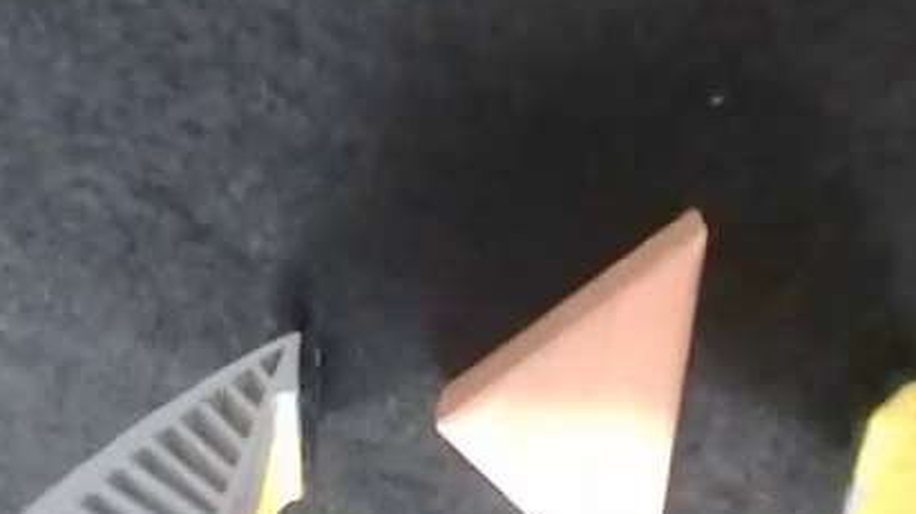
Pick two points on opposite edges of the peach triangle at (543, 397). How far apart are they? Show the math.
True size: about 2.5 cm
Edges: (450, 382), (677, 419)
Size in the image = sqrt((677 - 450)^2 + (419 - 382)^2) = 230 px
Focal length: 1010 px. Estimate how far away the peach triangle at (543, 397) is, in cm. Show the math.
Depth = focal length * true size / size in the image = 1010 * 2.5 / 230 = 11.0 cm
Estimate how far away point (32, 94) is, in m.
0.107
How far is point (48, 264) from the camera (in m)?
0.115
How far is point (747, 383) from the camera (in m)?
0.109
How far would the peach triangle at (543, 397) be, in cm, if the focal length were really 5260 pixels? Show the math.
Depth = focal length * true size / size in the image = 5260 * 2.5 / 230 = 57.2 cm
